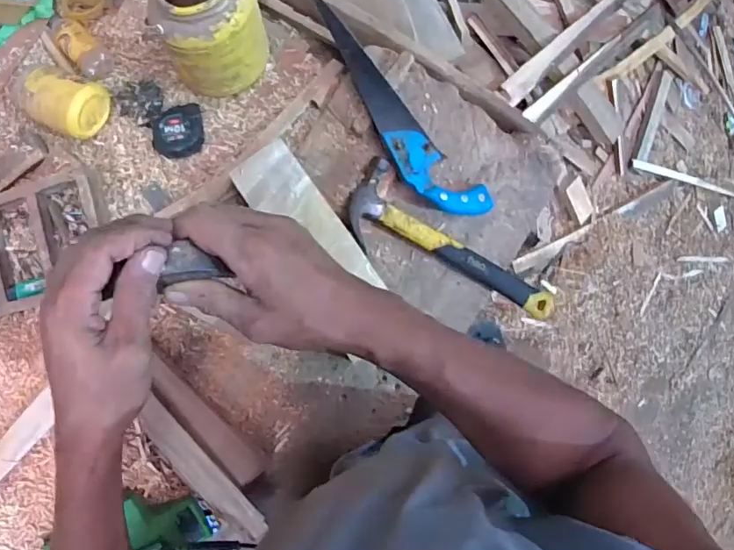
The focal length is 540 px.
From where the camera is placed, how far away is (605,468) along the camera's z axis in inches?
14.62

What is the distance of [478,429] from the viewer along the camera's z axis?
386 mm

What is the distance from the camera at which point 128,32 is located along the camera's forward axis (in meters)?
0.81

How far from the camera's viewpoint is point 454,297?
0.77 m

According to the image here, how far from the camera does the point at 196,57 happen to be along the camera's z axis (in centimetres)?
66.4

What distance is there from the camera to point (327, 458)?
72.8 cm

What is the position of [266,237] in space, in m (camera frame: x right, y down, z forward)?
(-0.065, -0.024, 0.343)

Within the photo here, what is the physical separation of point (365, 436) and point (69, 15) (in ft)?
2.81

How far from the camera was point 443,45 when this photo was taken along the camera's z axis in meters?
1.10

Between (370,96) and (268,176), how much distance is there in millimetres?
195

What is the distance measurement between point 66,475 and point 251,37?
0.62 meters

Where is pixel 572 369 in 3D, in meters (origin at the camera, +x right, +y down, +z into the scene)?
(0.592, 0.263, 1.432)

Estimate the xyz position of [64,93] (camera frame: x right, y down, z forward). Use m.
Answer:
(-0.430, -0.270, 0.665)

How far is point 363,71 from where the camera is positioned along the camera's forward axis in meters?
0.76

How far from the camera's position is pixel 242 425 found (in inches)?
28.70
